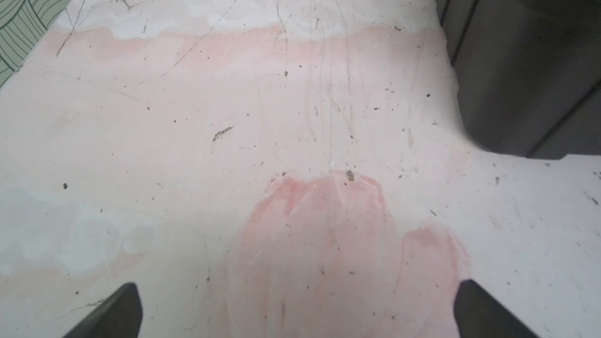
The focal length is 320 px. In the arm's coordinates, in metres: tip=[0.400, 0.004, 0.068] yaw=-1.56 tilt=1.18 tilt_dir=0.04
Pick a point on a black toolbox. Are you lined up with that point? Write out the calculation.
Black toolbox: at (584, 17)
Where the gripper would land if lowered straight down: (306, 333)
Offset right in the image ≈ 0.103 m
Offset up in the image ≈ 0.074 m
Image right, in the arm's axes = (cos(yaw), sin(yaw)) = (cos(-1.56), sin(-1.56)) = (0.011, -1.000)
Image up, in the arm's axes = (-sin(yaw), cos(yaw)) = (1.000, 0.011)
Move = offset right × image right + offset up × image up = 0.103 × (0.011, -1.000) + 0.074 × (1.000, 0.011) = (0.075, -0.102) m
New position = tip + move = (0.400, 0.004) + (0.075, -0.102) = (0.475, -0.098) m
Length of the move = √(0.075² + (-0.102)²) = 0.127 m
Lined up (within 0.02 m)? 0.127 ≥ 0.02, so no
